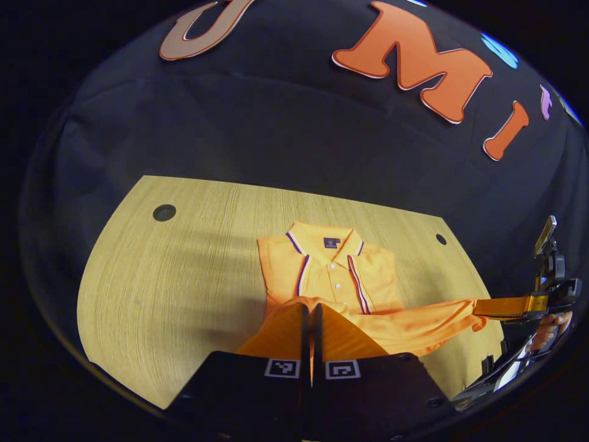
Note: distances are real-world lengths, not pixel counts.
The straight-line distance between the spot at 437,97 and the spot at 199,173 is 0.623 metres.
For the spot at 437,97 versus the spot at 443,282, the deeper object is the spot at 443,282.
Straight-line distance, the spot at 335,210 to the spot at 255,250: 0.270 metres.
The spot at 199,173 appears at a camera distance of 0.472 metres.
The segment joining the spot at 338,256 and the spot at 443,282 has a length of 0.330 metres.
